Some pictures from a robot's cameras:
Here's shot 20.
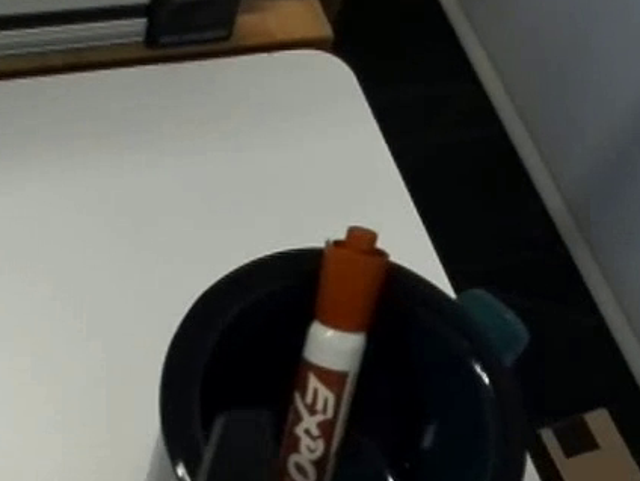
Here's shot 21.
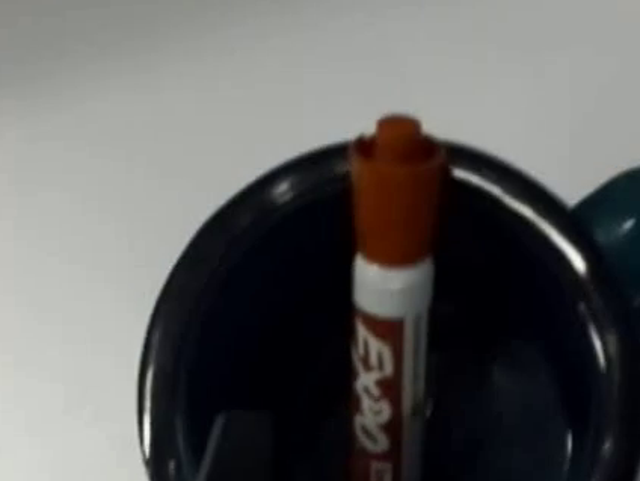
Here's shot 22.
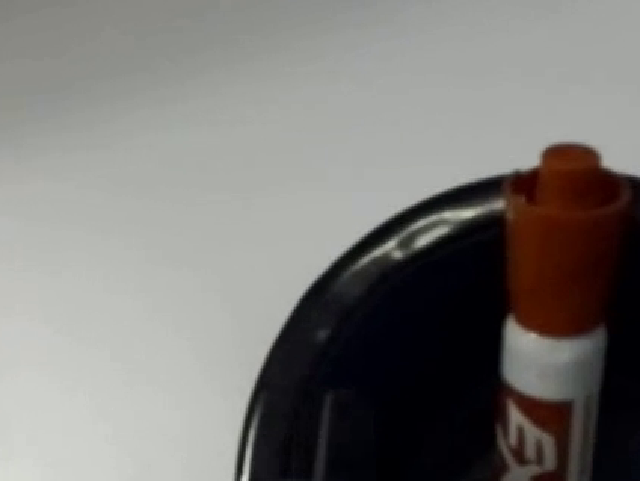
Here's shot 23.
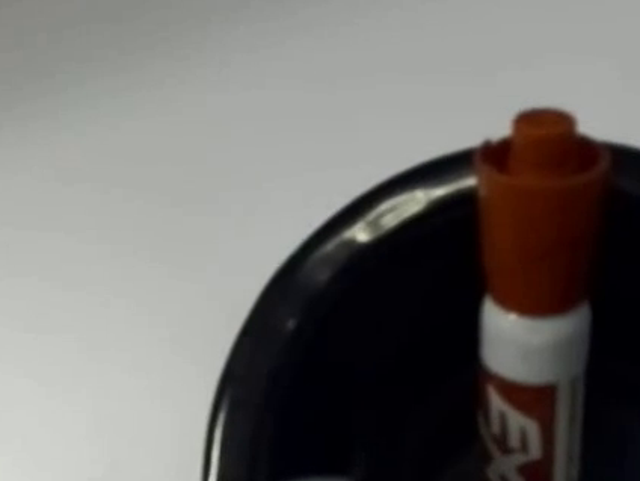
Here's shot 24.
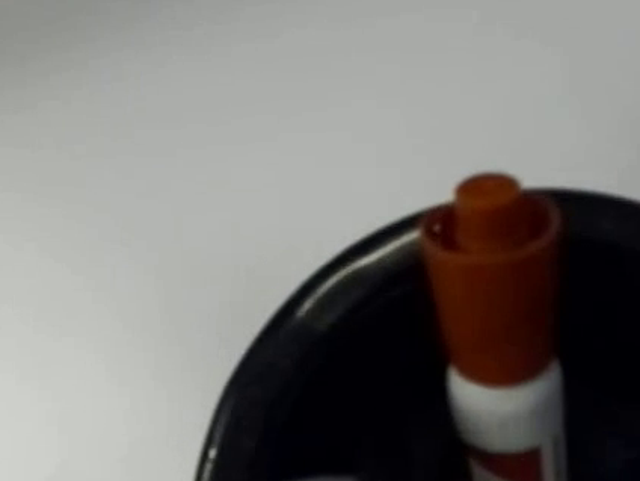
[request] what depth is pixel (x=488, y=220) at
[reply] 14.5 centimetres
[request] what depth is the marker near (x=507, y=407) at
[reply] 15.1 centimetres
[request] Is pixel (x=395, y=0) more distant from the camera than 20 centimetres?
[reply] yes
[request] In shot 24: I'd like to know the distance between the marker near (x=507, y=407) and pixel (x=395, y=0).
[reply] 15.1 centimetres
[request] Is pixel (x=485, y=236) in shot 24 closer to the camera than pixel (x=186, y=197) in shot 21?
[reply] yes
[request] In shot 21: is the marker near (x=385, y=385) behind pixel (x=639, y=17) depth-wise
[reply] no
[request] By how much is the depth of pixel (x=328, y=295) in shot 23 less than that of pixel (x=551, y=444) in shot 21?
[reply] 10.9 centimetres
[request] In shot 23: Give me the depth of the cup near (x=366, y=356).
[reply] 18.4 centimetres
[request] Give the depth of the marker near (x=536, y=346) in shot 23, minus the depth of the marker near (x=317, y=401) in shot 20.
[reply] -15.0 centimetres
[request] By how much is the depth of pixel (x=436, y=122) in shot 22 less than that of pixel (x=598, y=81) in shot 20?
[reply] 103.1 centimetres
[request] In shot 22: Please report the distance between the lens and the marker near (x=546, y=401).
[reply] 17.8 centimetres
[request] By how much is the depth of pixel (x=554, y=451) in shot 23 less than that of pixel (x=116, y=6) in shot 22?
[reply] 15.0 centimetres
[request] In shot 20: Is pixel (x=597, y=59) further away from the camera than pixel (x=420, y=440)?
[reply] yes
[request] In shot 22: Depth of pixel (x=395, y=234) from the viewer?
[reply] 18.6 centimetres
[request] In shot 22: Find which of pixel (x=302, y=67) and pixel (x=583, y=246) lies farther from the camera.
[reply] pixel (x=302, y=67)
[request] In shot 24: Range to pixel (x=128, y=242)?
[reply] 27.4 centimetres
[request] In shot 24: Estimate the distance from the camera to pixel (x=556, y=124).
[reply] 26.2 centimetres
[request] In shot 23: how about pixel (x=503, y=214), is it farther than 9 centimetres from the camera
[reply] yes
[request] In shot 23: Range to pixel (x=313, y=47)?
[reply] 29.2 centimetres
